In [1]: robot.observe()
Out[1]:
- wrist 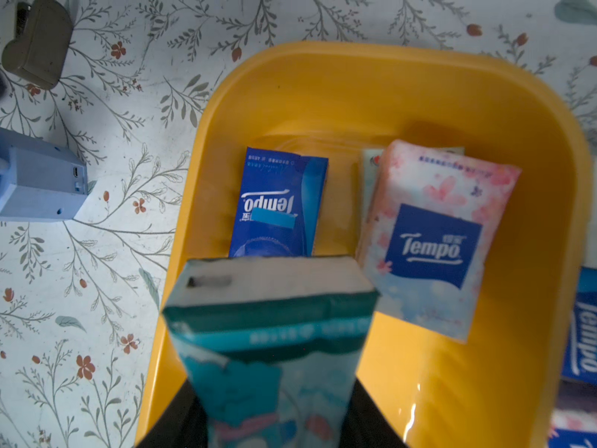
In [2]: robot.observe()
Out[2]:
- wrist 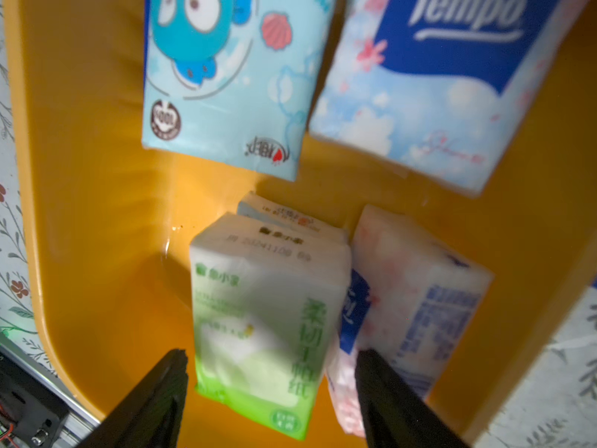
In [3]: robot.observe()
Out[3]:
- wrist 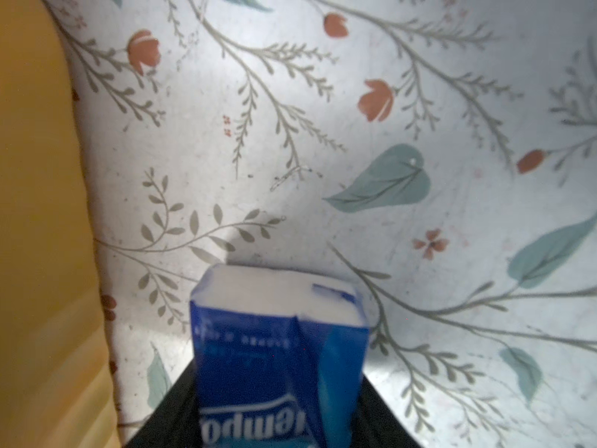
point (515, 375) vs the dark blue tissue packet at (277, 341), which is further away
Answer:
I think point (515, 375).
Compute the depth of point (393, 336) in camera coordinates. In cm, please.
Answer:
Point (393, 336) sits about 10.3 cm away.
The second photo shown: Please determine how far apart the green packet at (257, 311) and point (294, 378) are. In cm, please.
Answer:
That's roughly 2.9 cm.
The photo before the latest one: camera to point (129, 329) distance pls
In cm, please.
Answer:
Around 12.7 cm.
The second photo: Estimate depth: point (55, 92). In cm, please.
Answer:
Close to 7.6 cm.
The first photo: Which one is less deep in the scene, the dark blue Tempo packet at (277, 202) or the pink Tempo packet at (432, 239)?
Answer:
Pretty sure it's the pink Tempo packet.
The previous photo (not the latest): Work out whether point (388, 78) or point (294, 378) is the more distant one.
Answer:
Point (294, 378), it's more distant.
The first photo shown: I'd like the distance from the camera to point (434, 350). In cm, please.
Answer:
Approximately 16.4 cm.
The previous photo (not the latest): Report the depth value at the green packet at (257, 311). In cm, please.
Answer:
It's 8.6 cm away.
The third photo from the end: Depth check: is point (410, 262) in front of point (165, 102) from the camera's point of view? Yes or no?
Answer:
Yes
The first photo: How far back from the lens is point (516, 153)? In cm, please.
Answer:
Maybe 12.0 cm.
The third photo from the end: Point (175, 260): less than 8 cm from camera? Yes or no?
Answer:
No
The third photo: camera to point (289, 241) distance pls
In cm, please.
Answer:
Roughly 9.3 cm from the viewpoint.
